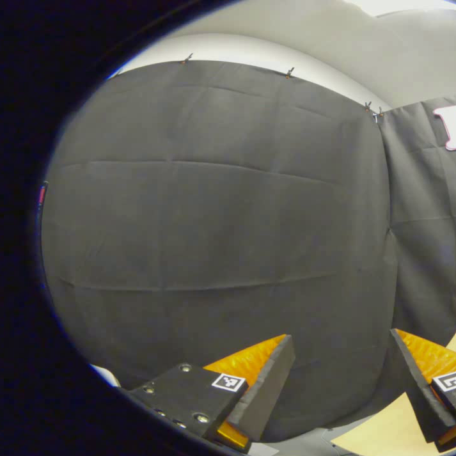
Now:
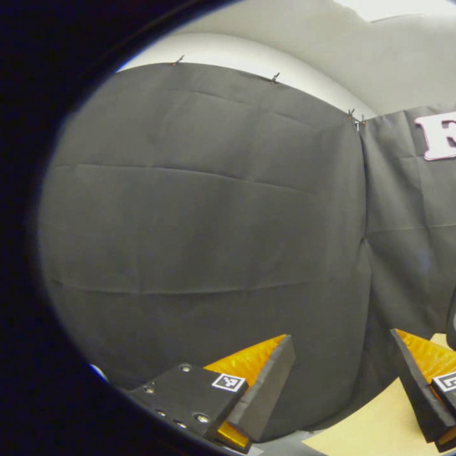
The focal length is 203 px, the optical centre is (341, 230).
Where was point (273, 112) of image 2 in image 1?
[291, 105]
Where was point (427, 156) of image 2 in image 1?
[449, 146]
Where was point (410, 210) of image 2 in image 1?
[435, 200]
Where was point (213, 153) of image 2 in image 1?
[234, 145]
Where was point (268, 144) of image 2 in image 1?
[289, 136]
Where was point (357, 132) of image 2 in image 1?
[376, 124]
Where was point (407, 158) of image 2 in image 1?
[429, 149]
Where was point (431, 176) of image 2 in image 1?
[454, 166]
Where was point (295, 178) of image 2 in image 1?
[318, 170]
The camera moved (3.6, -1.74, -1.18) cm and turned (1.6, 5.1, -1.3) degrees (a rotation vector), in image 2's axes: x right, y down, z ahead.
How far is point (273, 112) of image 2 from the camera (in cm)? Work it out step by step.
In image 1: (291, 105)
Lens distortion: too large to triangulate
Depth by eye ≈ 77.2 cm
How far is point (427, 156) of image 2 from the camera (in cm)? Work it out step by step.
In image 1: (449, 146)
Lens distortion: too large to triangulate
Depth by eye ≈ 95.3 cm
